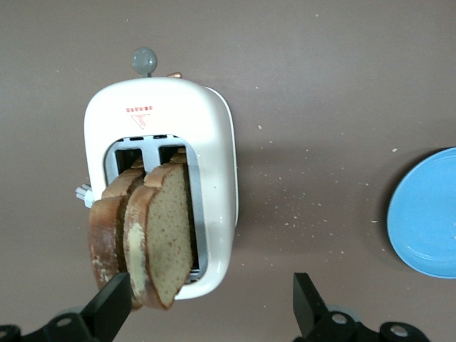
> Please say whether the bread slice at [157, 249] appears left or right of the blue plate at [422, 211] in the photo.
left
> Which direction in the image should the toaster at [147, 117] move to be in line with the gripper? Say right or left.
right
> When the bread slice at [157, 249] is moved over to the blue plate at [422, 211], does it end up farther from the camera or closer to it?
farther
> As seen in the frame, should the toaster at [147, 117] be carried up or down to reach the bread slice at [157, 249]?
down
> Taking the blue plate at [422, 211] as the reference, is the toaster at [147, 117] farther or closer from the camera's point of view?
closer
